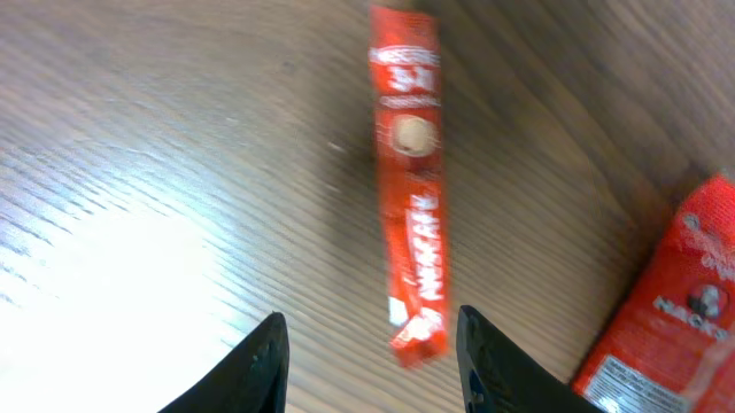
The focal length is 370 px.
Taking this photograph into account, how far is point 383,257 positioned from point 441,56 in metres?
0.093

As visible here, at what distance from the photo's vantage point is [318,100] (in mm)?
154

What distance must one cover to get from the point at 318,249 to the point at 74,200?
95 mm

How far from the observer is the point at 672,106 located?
19.8 cm

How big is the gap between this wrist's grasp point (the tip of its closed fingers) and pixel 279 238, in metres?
0.076

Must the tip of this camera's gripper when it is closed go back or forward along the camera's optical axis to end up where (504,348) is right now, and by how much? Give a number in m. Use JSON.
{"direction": "back", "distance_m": 0.025}

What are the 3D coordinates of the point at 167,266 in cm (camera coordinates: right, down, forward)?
(-7.9, 2.5, 14.9)

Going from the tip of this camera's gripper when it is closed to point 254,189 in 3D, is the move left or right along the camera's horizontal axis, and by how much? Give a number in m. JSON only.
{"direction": "left", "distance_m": 0.045}

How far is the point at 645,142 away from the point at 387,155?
15.2cm

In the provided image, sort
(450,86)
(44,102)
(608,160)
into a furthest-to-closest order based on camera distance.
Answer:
(608,160), (450,86), (44,102)

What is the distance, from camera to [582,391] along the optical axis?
200 mm

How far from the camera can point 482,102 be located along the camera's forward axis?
6.78 inches

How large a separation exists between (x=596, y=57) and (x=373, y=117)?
0.391 feet

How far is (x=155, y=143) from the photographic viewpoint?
14.2 cm

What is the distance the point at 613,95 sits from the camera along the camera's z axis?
0.620ft

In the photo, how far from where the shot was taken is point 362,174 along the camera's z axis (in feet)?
0.535

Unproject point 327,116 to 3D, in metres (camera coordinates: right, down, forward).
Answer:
(-0.015, -0.037, 0.156)

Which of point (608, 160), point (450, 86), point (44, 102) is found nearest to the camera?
point (44, 102)

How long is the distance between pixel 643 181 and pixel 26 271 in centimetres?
28.7

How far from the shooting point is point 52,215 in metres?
0.137

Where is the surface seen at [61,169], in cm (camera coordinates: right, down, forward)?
(-11.2, -1.3, 13.6)

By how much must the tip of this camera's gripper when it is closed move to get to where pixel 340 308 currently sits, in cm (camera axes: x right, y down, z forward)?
(-1.0, 1.2, 7.4)

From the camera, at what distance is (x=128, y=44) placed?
5.34 inches

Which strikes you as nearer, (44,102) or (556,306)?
(44,102)

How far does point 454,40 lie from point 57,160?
165 millimetres

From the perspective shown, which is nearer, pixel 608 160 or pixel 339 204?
pixel 339 204

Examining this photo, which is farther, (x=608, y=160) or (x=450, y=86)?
(x=608, y=160)
